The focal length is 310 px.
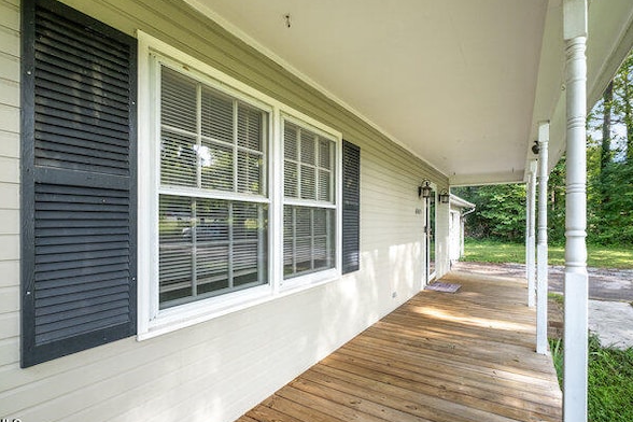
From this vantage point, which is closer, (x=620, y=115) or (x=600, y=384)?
(x=600, y=384)

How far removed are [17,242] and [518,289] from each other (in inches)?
320

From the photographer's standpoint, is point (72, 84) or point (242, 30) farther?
point (242, 30)

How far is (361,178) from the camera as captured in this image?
13.2 ft

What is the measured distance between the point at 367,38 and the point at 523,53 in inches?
49.0

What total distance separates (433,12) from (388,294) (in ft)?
13.0

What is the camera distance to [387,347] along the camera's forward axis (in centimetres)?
358

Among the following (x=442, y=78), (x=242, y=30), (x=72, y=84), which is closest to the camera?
(x=72, y=84)

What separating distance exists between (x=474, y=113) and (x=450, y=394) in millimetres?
3095

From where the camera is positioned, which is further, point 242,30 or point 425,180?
point 425,180

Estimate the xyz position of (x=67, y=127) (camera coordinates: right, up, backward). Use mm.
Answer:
(-1096, 366, -1396)

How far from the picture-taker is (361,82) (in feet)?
9.69

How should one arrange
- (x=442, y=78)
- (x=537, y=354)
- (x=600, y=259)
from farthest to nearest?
(x=600, y=259) → (x=537, y=354) → (x=442, y=78)

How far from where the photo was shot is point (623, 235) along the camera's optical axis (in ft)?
48.7

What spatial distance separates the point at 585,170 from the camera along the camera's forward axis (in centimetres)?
139

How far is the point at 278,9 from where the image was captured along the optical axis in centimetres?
193

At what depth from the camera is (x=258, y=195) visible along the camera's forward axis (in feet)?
8.16

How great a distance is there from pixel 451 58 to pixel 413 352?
299cm

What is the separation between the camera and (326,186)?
3.40 metres

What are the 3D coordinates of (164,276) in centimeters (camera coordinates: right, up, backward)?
(-89, -39, -183)

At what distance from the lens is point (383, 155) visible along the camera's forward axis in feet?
15.3

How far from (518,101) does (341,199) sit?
219cm

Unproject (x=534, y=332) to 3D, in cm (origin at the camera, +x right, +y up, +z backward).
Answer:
(293, -163, -400)
